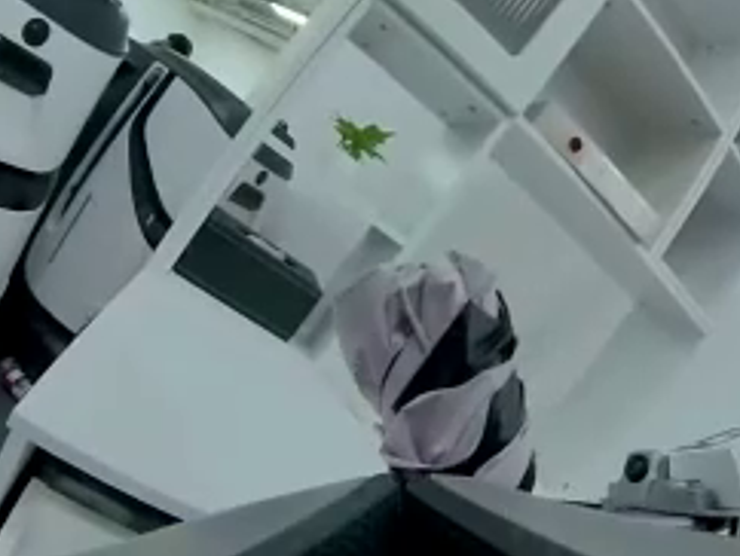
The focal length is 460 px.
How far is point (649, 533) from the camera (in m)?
0.072
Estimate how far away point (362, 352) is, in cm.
20.0
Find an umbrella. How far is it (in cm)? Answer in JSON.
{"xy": [441, 362], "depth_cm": 18.1}
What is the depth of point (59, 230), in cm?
111.4
